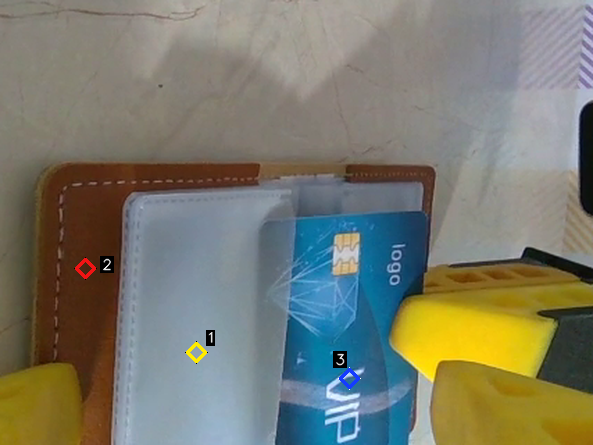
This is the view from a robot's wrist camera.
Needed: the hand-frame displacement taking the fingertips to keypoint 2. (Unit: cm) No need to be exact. Relative to the gripper's fingertips, keypoint 2 is positioned 3 cm to the left, 2 cm up and 1 cm forward.
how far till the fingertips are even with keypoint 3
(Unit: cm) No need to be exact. Keypoint 3 lies ahead of the gripper tips, along the gripper axis, by 4 cm.
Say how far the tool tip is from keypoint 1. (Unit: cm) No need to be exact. The straight-line distance between the gripper tips and keypoint 1 is 2 cm.
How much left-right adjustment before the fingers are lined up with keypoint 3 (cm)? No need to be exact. Compared with the fingertips, keypoint 3 sits off to the side by 3 cm to the right.
